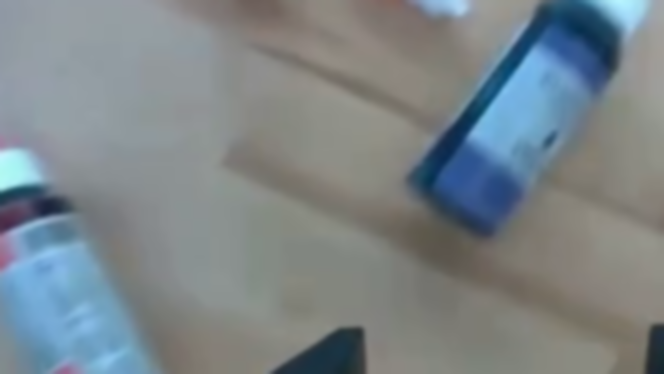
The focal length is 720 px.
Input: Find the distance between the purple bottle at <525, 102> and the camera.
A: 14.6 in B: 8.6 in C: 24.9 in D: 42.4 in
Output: B
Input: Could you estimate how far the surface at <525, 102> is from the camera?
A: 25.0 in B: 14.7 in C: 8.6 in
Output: C
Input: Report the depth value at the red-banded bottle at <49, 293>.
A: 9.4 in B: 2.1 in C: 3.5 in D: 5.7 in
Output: A
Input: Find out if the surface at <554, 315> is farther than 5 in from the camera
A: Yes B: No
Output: A
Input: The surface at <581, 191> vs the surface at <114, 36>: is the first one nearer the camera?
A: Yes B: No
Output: A
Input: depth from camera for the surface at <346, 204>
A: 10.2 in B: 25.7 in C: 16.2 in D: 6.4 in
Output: A
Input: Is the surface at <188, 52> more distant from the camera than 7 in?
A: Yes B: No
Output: A
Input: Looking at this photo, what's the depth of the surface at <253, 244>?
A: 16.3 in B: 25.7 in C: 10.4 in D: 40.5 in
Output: C
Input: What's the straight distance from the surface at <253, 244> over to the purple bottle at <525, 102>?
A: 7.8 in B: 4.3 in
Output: B
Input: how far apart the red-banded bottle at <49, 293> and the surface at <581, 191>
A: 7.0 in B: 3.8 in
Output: A
